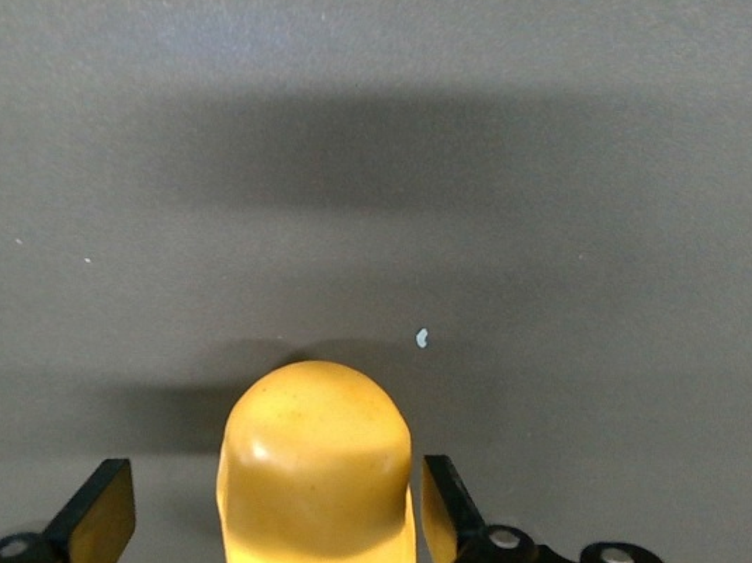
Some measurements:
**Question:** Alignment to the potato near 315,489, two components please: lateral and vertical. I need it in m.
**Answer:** 0.011 meters to the right / 0.014 meters up

